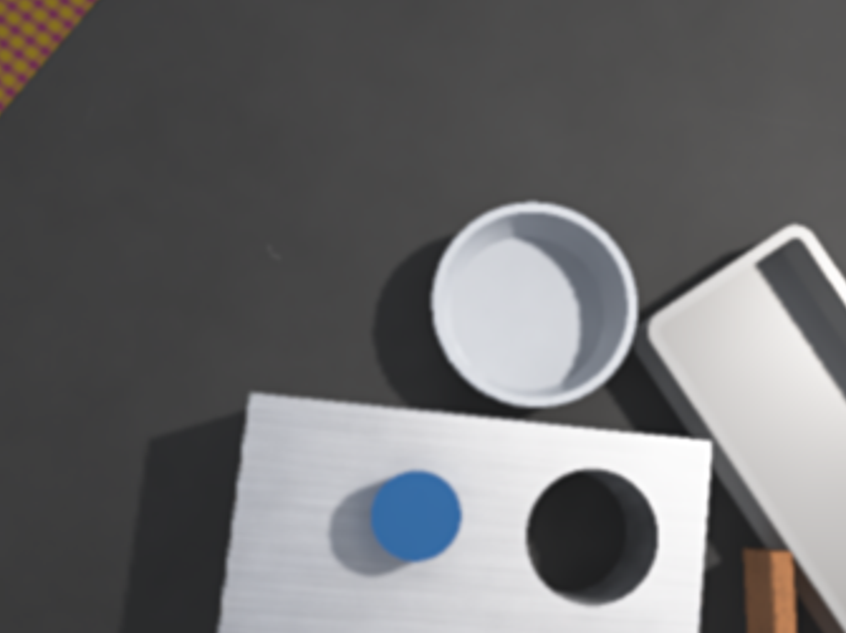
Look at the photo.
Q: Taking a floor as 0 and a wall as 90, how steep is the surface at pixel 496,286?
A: approx. 0°
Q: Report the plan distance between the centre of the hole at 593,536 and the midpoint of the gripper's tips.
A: approx. 2.7 in
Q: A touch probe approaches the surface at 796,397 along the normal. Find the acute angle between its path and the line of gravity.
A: approx. 0°
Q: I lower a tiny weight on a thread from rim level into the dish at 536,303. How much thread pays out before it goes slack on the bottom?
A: approx. 0.7 in
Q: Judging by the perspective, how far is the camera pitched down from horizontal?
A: approx. 80°
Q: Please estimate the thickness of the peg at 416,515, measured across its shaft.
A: approx. 1.0 in
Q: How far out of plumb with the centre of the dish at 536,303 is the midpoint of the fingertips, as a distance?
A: approx. 4.1 in
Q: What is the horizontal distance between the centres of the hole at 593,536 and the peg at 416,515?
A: approx. 2.2 in
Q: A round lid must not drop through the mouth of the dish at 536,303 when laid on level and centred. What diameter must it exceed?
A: approx. 2.5 in
